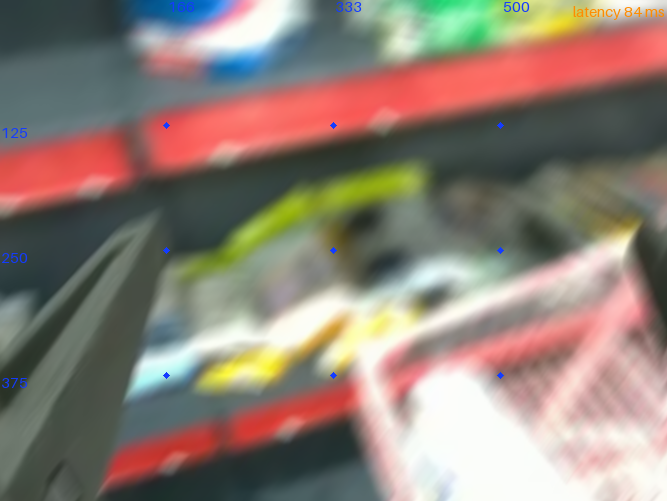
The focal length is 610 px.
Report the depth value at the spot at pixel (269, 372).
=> ~78.8 cm
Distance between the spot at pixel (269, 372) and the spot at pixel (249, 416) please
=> ~6.3 cm
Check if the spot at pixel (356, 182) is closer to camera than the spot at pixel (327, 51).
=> nope
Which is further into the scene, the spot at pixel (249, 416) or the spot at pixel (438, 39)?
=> the spot at pixel (249, 416)
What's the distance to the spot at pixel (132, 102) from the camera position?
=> ~45.5 cm
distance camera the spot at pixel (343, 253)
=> ~80.5 cm
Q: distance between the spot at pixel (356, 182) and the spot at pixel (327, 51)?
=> ~35.2 cm
